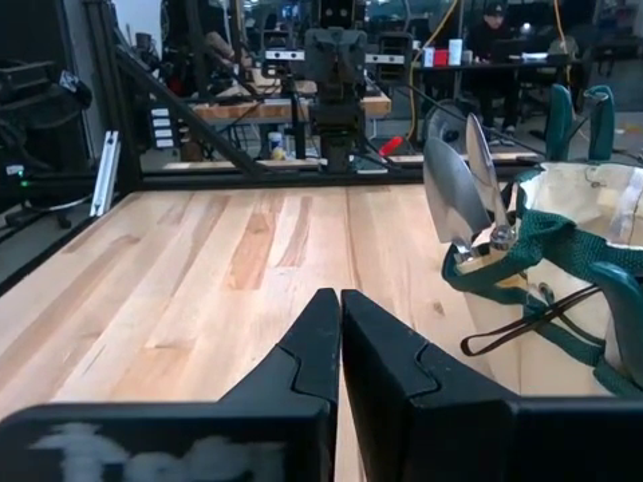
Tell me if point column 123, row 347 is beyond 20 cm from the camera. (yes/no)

Yes

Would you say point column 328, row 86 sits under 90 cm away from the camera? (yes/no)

Yes

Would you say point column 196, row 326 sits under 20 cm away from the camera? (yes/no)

No

